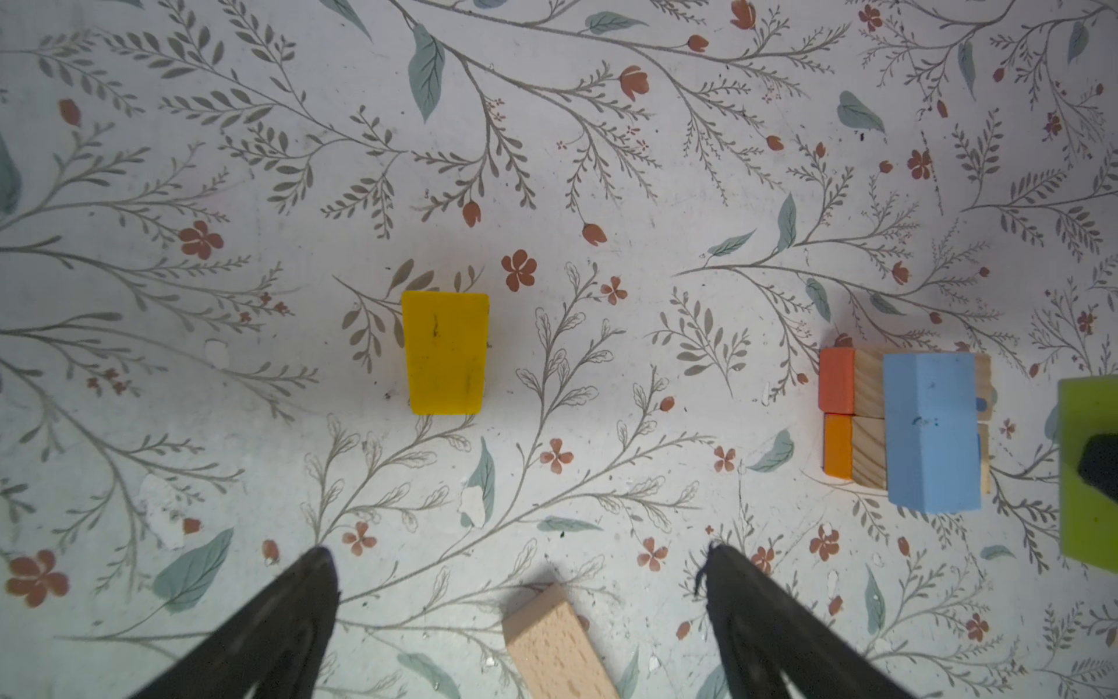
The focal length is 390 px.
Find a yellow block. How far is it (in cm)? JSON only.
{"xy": [444, 318], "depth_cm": 13.6}
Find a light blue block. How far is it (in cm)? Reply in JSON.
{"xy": [933, 464], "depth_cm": 15.7}
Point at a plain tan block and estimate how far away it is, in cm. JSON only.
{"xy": [549, 646], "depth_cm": 15.6}
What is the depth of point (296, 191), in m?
0.163
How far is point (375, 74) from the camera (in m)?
0.171
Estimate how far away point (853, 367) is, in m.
0.185
